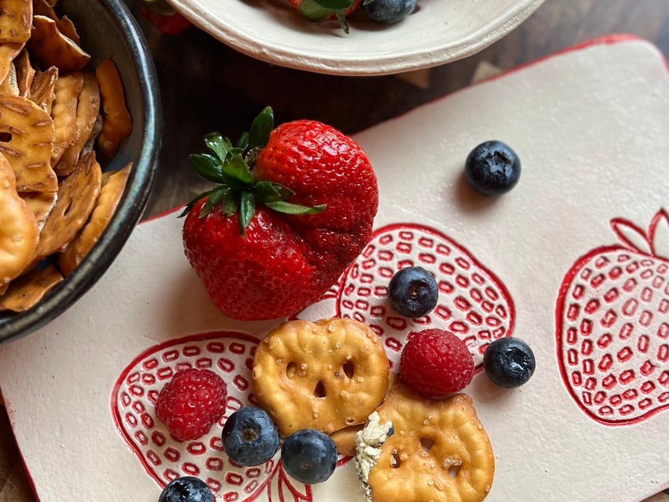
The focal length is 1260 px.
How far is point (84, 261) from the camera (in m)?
0.313
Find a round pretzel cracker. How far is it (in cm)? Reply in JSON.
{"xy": [432, 456], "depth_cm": 35.2}
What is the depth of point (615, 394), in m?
0.362
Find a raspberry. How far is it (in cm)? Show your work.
Location: (192, 403)
Edge pixels: (170, 432), (214, 373)
Span in pixels = sqrt((214 - 170)^2 + (432 - 373)^2) = 74 px
Physical span ≈ 2.0 cm
Distance from the camera = focal length * physical span / span in pixels = 1260 * 2.0 / 74 = 34.1 cm
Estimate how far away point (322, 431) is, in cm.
34.8
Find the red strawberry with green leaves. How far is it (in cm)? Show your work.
Location: (278, 215)
Edge pixels: (218, 306), (337, 130)
Span in pixels = sqrt((337 - 218)^2 + (306 - 130)^2) = 212 px
Physical span ≈ 5.6 cm
Distance from the camera = focal length * physical span / span in pixels = 1260 * 5.6 / 212 = 33.3 cm
